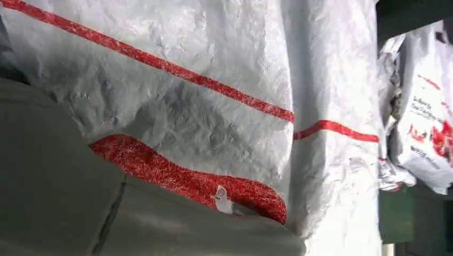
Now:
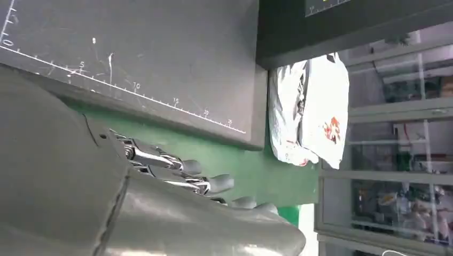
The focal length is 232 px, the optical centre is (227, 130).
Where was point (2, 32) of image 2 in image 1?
out of view
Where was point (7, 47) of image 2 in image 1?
out of view
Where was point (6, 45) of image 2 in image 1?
out of view
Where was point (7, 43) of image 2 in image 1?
out of view
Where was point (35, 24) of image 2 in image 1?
out of view
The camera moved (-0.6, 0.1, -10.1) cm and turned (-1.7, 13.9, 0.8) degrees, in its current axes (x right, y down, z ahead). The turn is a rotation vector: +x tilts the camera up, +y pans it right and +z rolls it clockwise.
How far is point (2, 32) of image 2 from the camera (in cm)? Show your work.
In image 1: out of view, so can't triangulate
Depth by eye ≈ 14.0 cm
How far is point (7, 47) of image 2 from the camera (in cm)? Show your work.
In image 1: out of view, so can't triangulate
Depth by eye ≈ 14.1 cm
